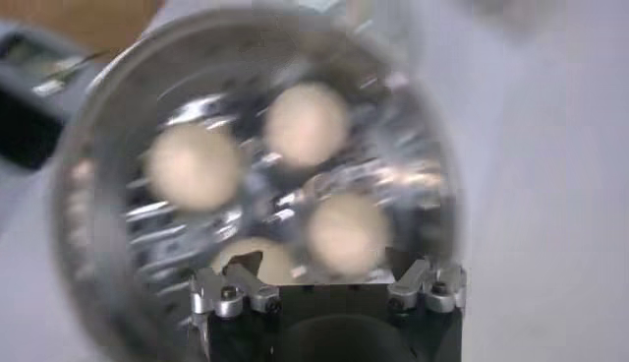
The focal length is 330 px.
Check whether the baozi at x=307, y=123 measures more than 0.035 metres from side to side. yes
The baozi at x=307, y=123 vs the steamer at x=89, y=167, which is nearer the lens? the steamer
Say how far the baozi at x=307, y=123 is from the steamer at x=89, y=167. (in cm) about 17.3 centimetres
